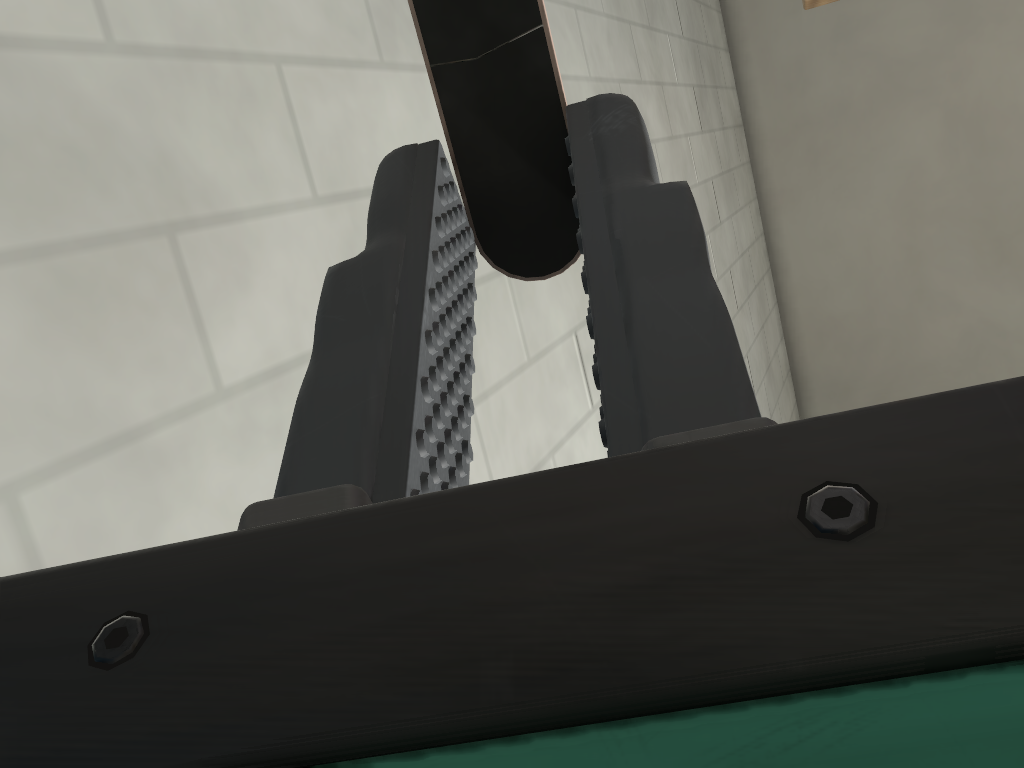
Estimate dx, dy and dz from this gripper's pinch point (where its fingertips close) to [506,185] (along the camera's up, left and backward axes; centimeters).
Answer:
(-0.1, 0.2, -0.1)

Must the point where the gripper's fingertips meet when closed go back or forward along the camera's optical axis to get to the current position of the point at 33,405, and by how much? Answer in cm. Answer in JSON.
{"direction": "forward", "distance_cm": 16.7}

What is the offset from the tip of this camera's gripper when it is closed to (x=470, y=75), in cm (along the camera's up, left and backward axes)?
(1.4, 0.7, 0.5)

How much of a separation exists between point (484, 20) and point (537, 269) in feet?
0.128

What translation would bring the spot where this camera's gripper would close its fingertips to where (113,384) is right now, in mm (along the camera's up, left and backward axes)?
(-33, 148, -199)

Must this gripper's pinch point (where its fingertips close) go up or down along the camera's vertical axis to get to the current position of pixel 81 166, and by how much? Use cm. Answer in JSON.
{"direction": "up", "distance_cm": 4.8}

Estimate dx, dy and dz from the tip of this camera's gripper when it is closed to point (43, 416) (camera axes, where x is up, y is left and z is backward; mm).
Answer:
(-44, 159, -170)

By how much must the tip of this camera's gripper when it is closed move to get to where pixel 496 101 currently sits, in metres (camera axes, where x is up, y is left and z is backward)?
(0.011, 0.003, 0.004)

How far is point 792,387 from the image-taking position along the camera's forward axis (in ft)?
6.432

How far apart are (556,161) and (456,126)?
17 mm

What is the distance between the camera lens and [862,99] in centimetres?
178.1

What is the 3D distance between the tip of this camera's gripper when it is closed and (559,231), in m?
0.011

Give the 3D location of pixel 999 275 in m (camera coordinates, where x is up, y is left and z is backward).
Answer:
(0.204, -0.918, -1.778)

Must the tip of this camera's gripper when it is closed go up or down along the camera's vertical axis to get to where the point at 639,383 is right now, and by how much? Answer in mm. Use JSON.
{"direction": "down", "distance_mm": 33}

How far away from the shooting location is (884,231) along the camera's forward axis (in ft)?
6.002

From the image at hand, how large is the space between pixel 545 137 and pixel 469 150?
12 millimetres

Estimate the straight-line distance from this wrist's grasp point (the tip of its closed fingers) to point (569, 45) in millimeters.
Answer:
821

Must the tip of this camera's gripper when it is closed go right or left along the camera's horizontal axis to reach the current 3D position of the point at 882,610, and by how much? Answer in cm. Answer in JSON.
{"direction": "right", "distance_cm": 2.0}

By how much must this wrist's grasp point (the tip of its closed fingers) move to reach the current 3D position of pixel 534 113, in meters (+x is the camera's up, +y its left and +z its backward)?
(0.009, -0.003, 0.003)

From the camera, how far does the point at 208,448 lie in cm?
38.8
